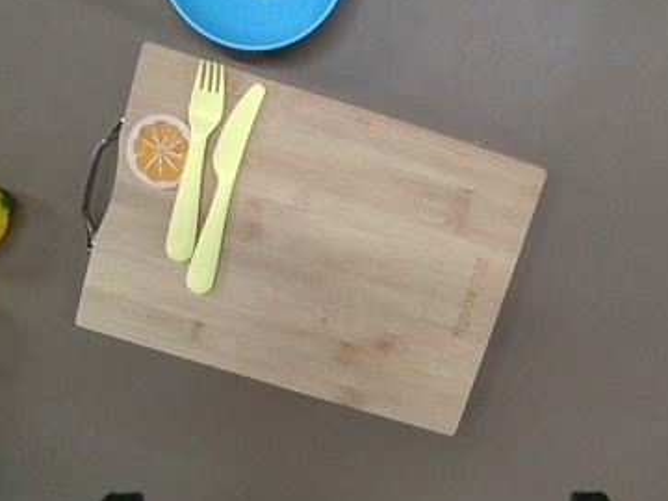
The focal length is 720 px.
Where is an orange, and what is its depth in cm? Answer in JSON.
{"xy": [158, 140], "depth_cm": 56.1}
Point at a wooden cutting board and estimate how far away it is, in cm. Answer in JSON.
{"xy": [375, 232], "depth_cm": 57.8}
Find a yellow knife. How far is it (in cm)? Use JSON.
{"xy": [227, 153], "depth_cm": 56.2}
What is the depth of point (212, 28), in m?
0.522
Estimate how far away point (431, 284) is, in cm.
58.7
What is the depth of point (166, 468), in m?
0.627
